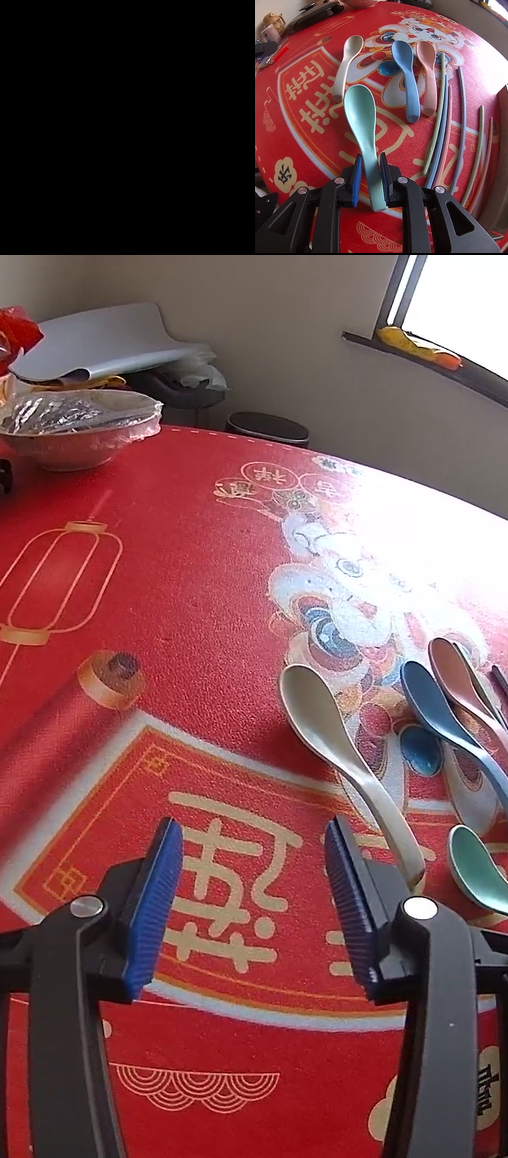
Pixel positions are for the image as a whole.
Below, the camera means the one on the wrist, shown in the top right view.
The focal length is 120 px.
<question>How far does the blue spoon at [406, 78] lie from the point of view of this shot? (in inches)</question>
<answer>5.6</answer>
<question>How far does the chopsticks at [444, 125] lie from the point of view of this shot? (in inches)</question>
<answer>5.4</answer>
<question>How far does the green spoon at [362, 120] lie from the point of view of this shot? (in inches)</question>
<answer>5.1</answer>
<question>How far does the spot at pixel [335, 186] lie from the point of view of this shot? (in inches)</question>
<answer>2.6</answer>
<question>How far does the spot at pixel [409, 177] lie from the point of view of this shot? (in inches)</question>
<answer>4.8</answer>
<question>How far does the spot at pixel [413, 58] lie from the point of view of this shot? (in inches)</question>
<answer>7.2</answer>
